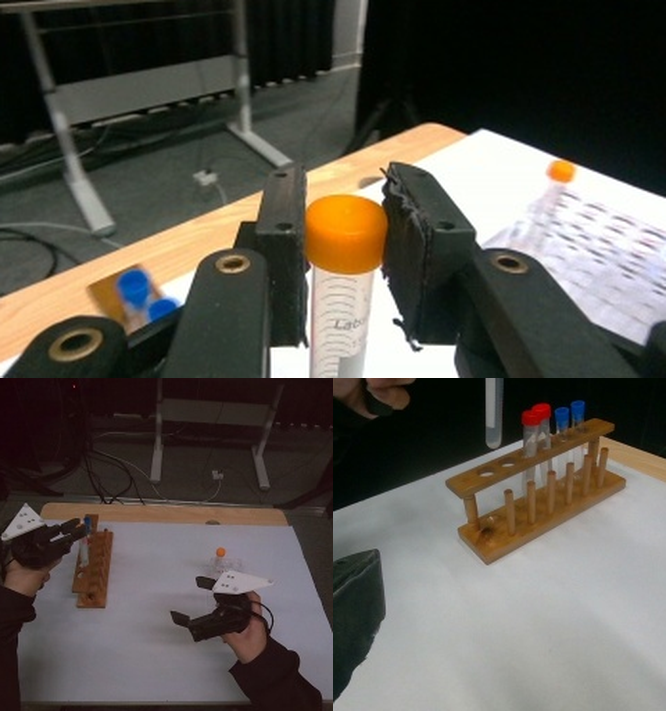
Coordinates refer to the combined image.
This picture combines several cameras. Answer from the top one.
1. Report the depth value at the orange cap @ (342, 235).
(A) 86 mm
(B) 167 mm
A
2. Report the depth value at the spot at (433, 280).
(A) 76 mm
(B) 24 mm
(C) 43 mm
A
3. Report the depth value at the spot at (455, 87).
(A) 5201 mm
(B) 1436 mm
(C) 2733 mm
B
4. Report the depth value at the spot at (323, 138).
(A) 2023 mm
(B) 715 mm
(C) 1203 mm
A
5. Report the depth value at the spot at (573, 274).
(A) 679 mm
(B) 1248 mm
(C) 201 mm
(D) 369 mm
D
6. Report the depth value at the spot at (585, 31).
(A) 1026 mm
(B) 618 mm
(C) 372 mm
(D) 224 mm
A
